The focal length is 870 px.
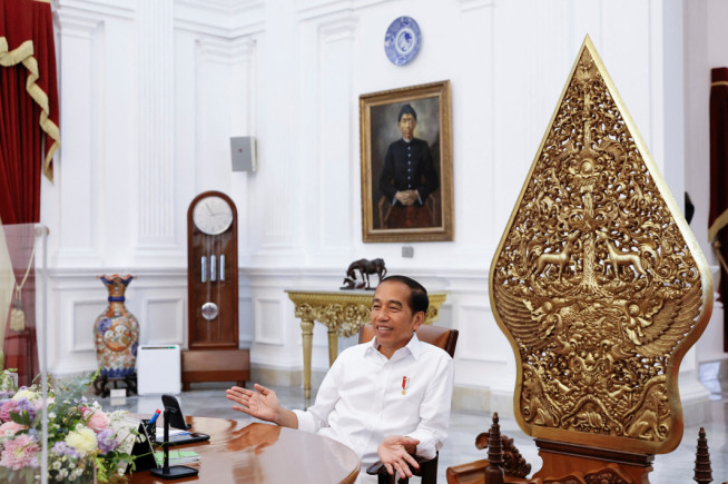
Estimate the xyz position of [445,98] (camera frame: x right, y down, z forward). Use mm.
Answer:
(655, -1151, 6997)

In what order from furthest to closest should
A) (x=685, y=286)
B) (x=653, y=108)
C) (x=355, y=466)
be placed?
(x=653, y=108)
(x=685, y=286)
(x=355, y=466)

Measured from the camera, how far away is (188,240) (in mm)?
7890

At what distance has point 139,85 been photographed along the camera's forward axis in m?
8.15

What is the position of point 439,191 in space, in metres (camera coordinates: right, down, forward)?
(0.61, -0.41, 7.06)

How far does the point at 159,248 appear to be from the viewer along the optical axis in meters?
8.21

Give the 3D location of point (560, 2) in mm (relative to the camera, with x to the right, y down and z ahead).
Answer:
(1400, -1706, 6231)

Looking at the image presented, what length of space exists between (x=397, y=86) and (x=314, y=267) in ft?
5.91

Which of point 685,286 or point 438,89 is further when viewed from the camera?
point 438,89

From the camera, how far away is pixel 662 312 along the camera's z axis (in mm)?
2815

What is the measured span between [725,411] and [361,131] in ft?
12.3

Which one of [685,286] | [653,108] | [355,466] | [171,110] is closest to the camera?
[355,466]

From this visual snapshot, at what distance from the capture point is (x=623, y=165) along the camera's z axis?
9.65ft

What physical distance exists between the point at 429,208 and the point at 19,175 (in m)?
3.47

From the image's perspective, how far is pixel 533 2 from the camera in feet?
21.0

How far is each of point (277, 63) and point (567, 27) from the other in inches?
124

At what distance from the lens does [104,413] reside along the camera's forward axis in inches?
77.6

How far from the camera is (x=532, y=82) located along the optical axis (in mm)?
6396

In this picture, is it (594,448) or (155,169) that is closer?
(594,448)

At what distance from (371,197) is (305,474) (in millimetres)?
5547

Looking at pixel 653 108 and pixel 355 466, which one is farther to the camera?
pixel 653 108

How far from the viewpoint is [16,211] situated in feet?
24.0

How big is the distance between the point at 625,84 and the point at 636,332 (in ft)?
11.3
